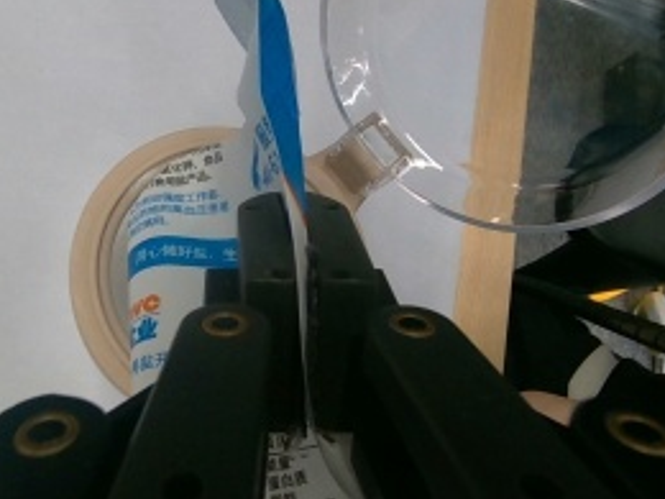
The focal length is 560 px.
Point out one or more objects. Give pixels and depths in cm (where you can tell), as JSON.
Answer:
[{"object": "clear plastic hinged lid", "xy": [530, 88]}, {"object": "round beige-rimmed container", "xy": [95, 254], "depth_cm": 13.0}]

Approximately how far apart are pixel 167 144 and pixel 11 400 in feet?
0.417

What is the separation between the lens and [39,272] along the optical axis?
0.675 ft

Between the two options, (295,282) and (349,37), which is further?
(349,37)

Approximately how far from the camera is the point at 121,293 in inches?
5.11

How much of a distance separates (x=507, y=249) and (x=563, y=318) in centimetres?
12.1

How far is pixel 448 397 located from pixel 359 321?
0.073 ft

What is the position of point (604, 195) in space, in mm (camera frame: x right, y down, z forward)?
(55, -11, 123)

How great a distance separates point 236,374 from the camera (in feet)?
0.219

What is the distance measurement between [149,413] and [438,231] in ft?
0.771

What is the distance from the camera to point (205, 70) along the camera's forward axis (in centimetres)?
25.0

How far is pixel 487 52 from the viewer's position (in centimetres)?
33.0

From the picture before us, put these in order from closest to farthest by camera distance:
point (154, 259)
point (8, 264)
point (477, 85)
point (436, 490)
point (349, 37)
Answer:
point (436, 490) < point (154, 259) < point (349, 37) < point (8, 264) < point (477, 85)

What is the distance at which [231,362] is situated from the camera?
0.227 feet

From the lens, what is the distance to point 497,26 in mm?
339

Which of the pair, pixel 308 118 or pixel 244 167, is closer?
pixel 244 167

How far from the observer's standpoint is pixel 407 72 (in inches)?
11.54

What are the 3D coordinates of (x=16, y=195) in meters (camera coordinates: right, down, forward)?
(-0.127, -0.022, 0.208)
